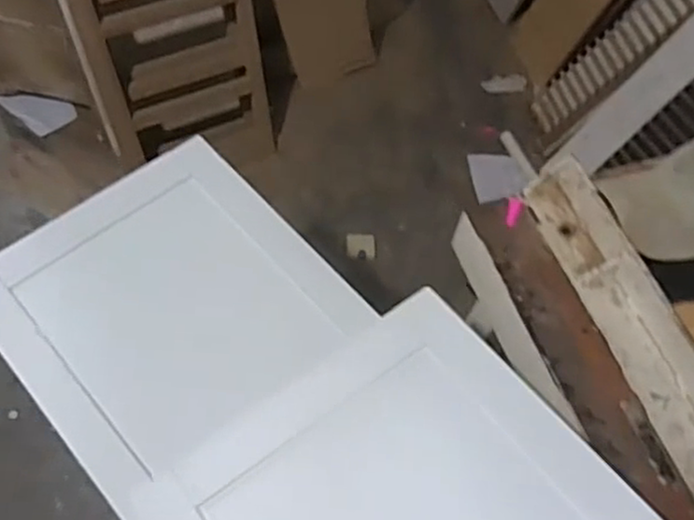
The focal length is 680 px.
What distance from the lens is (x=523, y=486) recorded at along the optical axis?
0.634 metres

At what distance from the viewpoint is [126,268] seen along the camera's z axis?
0.921 metres

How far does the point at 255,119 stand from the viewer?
185.3cm

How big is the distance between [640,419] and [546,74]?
5.113 ft

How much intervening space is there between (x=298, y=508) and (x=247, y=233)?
415 mm

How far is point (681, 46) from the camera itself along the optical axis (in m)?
1.651

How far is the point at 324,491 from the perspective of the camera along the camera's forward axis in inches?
25.64

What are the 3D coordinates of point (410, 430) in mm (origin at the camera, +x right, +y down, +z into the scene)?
(64, 174, 683)

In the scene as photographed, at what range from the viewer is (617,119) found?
69.24 inches

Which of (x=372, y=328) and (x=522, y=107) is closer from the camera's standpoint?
(x=372, y=328)

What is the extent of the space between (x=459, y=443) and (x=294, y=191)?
4.207 ft

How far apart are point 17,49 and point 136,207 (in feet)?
3.671

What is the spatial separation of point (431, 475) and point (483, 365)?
130 millimetres

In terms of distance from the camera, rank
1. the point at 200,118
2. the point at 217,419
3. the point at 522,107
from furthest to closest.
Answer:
the point at 522,107
the point at 200,118
the point at 217,419

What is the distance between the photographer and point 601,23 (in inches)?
75.59

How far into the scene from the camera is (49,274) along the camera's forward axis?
90.3cm

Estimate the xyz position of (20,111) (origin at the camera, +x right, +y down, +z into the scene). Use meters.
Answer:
(-0.895, -0.404, 1.877)

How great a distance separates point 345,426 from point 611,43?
156.3cm

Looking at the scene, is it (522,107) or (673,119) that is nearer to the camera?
(673,119)

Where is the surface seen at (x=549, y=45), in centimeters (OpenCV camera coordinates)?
(60.3, -63.7, 205.8)

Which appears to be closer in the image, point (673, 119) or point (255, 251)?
point (255, 251)

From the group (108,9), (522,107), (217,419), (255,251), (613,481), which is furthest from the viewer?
(522,107)

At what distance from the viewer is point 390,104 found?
192.1 centimetres
